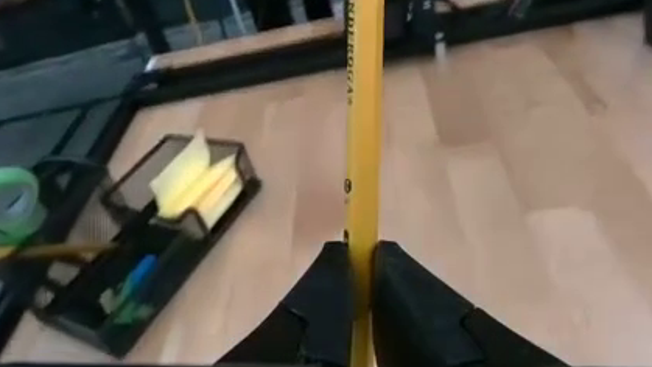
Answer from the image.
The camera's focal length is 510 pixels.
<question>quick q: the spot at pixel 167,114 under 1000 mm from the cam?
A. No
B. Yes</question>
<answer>B</answer>
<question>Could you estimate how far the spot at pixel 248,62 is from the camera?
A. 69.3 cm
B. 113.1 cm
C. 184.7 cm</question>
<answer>A</answer>
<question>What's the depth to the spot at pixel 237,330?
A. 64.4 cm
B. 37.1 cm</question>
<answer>B</answer>
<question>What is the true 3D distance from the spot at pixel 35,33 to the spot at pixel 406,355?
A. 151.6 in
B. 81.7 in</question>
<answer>A</answer>
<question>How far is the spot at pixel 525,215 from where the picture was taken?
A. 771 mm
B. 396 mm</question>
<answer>B</answer>
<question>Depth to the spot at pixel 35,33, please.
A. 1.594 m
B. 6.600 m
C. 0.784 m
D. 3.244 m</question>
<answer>D</answer>
